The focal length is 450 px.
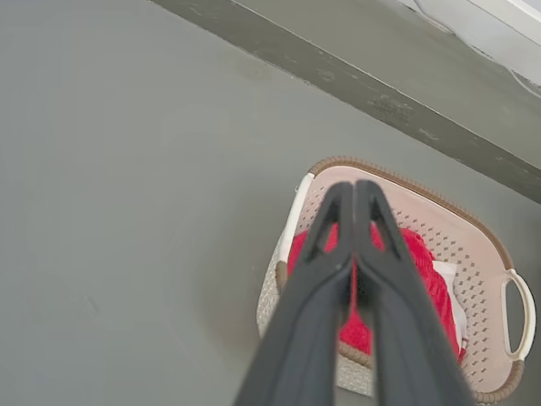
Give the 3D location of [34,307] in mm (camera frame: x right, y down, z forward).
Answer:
(-225, 99, 467)

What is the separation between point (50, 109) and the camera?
0.58 meters

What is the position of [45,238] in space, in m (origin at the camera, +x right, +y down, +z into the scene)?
(-0.233, 0.036, 0.503)

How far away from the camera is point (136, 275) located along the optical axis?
20.21 inches

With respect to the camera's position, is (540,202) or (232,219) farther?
(540,202)

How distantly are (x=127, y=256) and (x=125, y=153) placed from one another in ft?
0.46

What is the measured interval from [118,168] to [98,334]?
0.656 feet

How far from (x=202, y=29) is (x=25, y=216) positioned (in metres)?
0.42

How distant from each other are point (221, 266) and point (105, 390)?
170 millimetres

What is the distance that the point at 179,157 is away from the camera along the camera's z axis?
61.1 centimetres

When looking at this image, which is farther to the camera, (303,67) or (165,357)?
(303,67)

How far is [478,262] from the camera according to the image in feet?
1.81

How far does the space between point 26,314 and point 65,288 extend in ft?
0.13

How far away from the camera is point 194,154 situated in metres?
0.62

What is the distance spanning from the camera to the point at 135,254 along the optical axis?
1.724 ft

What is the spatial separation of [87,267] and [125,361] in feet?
0.35

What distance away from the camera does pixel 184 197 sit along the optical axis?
0.58m

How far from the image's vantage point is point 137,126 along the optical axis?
61.5 centimetres

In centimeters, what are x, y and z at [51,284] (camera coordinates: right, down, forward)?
(-21.5, 8.0, 48.2)

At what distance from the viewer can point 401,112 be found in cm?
77.2

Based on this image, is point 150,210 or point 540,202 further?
point 540,202
